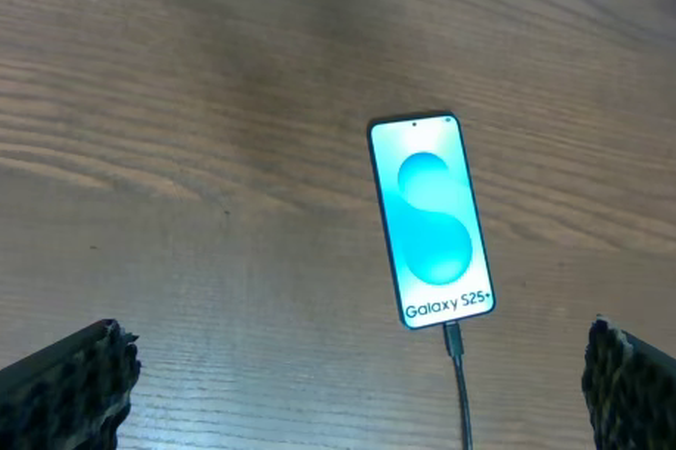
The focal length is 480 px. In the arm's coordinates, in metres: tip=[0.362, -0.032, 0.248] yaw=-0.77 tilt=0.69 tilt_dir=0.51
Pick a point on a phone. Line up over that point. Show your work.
Phone: at (444, 290)
Going straight down, the gripper lands at: (278, 302)
Error right in the picture ≈ 0.120 m
Error up in the picture ≈ 0.009 m
Picture right, in the arm's axes = (cos(yaw), sin(yaw)) = (cos(-0.77), sin(-0.77)) = (0.718, -0.696)
Picture up, in the arm's axes = (-sin(yaw), cos(yaw)) = (0.696, 0.718)
Move = error right · picture right + error up · picture up = 0.120 · (0.718, -0.696) + 0.009 · (0.696, 0.718) = (0.092, -0.077) m
Goal = tip + move = (0.362, -0.032) + (0.092, -0.077) = (0.454, -0.109) m
Distance to move = √(0.092² + (-0.077)²) = 0.120 m
Lined up to begin with (within 0.02 m)? 0.120 ≥ 0.02, so no
